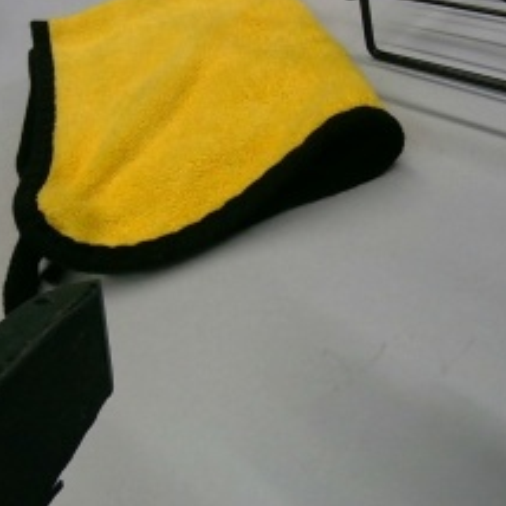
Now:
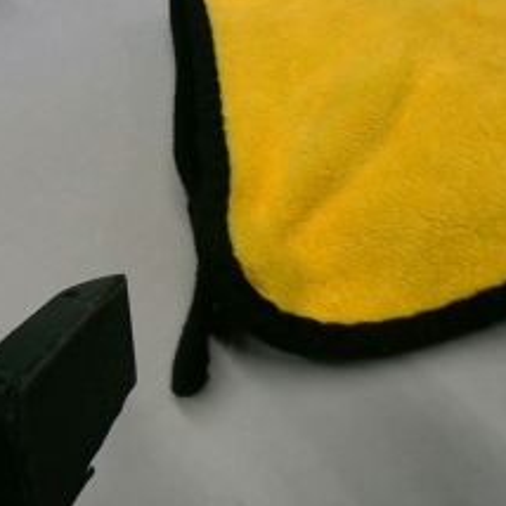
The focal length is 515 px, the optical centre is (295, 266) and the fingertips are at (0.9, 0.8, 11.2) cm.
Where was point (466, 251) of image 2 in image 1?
[219, 177]
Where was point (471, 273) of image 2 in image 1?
[222, 191]
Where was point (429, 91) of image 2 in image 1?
[210, 77]
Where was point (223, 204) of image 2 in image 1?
[40, 181]
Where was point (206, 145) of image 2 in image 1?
[36, 146]
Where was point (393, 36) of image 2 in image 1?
[189, 45]
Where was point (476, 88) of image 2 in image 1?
[245, 68]
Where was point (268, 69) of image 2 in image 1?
[94, 88]
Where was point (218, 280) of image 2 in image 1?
[29, 229]
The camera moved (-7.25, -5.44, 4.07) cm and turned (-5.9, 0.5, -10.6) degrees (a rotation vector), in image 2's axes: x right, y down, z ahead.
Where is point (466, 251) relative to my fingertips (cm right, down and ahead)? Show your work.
Same point in image 1: (219, 177)
Lens distortion: small
Corrected for the turn = (219, 177) rotated by (5.9, -0.5, 10.6) degrees = (236, 108)
Shift in x = 236 - 466 = -230 px
Pixels from centre = 236 - 295 = -59 px
Depth = (focal length * move right - pixels from centre * move ahead) / shift = (515 * (-7.25) - (-59) * 4.07) / (-230) = (-3733.75 - (-240.13)) / (-230) = -3493.62 / (-230) = 15.2 cm
Right of the camera = (x - centre x) * depth / focal length = (466 - 295) * 15.2 / 515 = 5.0 cm
Down from the camera = (y - centre y) * depth / focal length = (251 - 266) * 15.2 / 515 = -0.4 cm
Offset = (right, down, depth) - fingertips = (5.0, -0.4, 15.2) - (0.9, 0.8, 11.2) = (4.1, -1.2, 4.0) cm
If I closed now, would that point be between the fingertips? no
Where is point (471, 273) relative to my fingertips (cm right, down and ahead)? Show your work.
Same point in image 1: (222, 191)
Lens distortion: small
Corrected for the turn = (222, 191) rotated by (5.9, -0.5, 10.6) degrees = (236, 123)
Shift in x = 236 - 471 = -235 px
Pixels from centre = 236 - 295 = -59 px
Depth = (focal length * move right - pixels from centre * move ahead) / shift = (515 * (-7.25) - (-59) * 4.07) / (-235) = (-3733.75 - (-240.13)) / (-235) = -3493.62 / (-235) = 14.9 cm
Right of the camera = (x - centre x) * depth / focal length = (471 - 295) * 14.9 / 515 = 5.1 cm
Down from the camera = (y - centre y) * depth / focal length = (273 - 266) * 14.9 / 515 = 0.2 cm
Offset = (right, down, depth) - fingertips = (5.1, 0.2, 14.9) - (0.9, 0.8, 11.2) = (4.2, -0.6, 3.7) cm
If I closed now, would that point be between the fingertips? no
